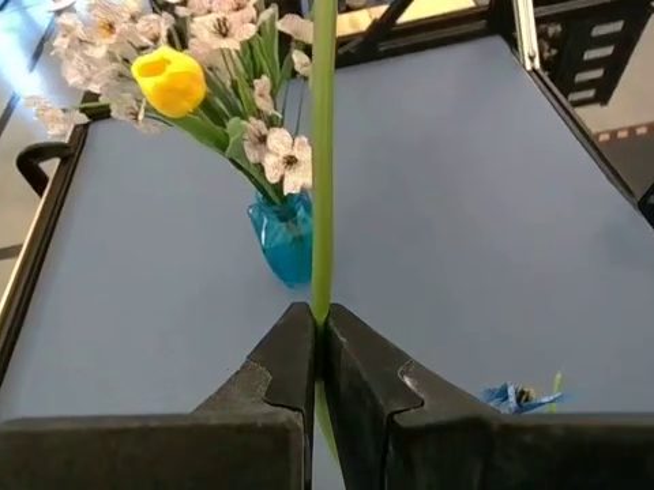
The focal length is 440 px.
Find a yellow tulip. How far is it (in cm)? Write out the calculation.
Position in the image: (170, 82)
Edges: (155, 49), (190, 114)
Apparent size = √((190 - 155)² + (114 - 49)²) = 74 px
True size ≈ 3.8 cm
Depth = focal length × true size / apparent size = 440 × 3.8 / 74 = 22.6 cm
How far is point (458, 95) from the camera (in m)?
0.650
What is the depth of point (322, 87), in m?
0.101
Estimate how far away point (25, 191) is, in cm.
205.9
